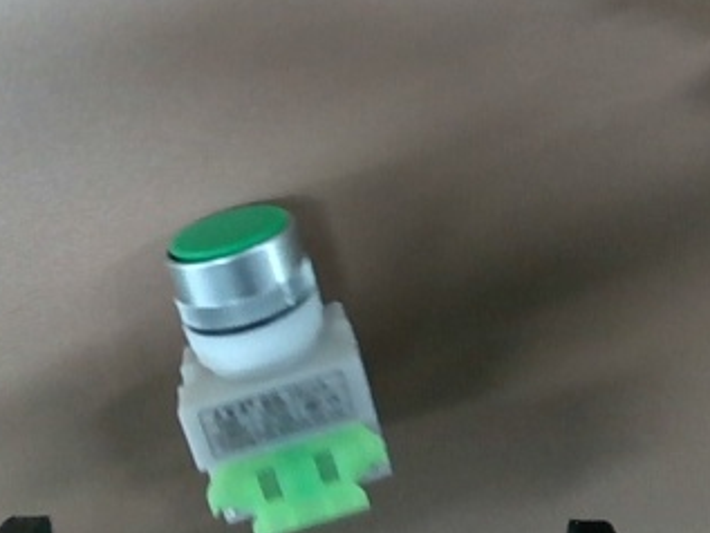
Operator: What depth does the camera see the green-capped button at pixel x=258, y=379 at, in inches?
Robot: Roughly 6.7 in.
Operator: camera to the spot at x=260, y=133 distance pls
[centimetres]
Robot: Roughly 18.1 cm.
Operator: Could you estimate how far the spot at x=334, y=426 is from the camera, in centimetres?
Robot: Roughly 17.5 cm.
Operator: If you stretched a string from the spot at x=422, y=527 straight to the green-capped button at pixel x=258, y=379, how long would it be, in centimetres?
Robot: Roughly 7.5 cm.
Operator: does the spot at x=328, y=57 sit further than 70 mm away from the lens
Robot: Yes.
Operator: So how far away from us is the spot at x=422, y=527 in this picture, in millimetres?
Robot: Roughly 221 mm.
